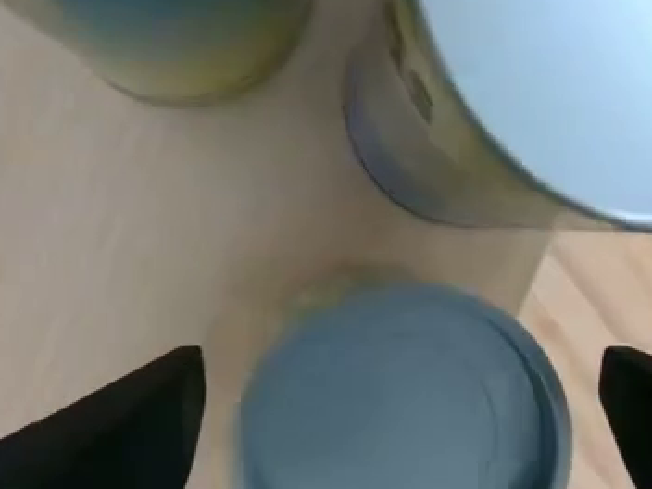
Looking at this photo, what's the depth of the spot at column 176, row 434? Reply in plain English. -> From where the picture was taken, the spot at column 176, row 434 is about 9.2 cm away.
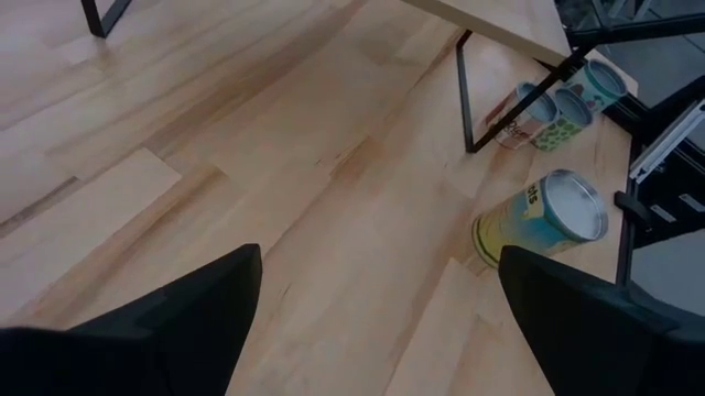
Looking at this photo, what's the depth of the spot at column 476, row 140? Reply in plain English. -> From where the picture was taken, the spot at column 476, row 140 is about 44.6 cm away.
